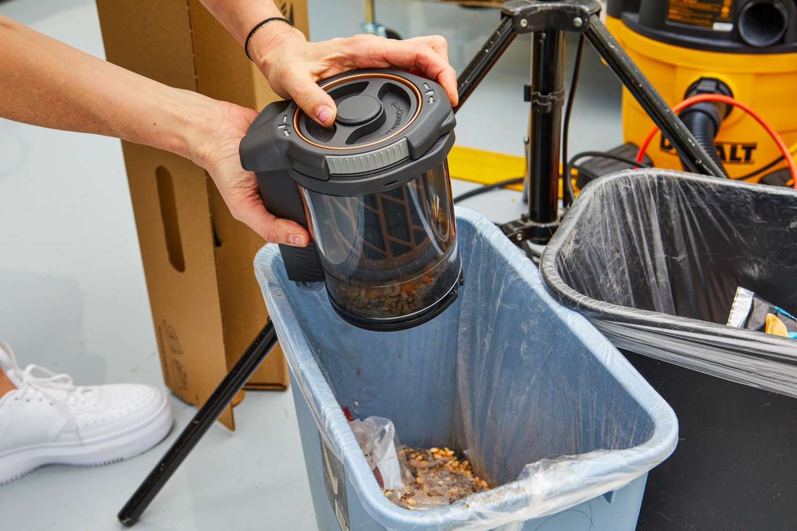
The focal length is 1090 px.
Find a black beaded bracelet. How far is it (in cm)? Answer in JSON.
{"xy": [261, 26], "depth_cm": 112.7}
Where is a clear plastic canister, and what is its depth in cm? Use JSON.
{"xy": [388, 245], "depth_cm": 98.3}
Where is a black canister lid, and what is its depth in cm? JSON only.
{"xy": [358, 134], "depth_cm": 92.6}
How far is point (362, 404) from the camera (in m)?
1.24
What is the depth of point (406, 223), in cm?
97.8
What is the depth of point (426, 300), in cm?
101.6
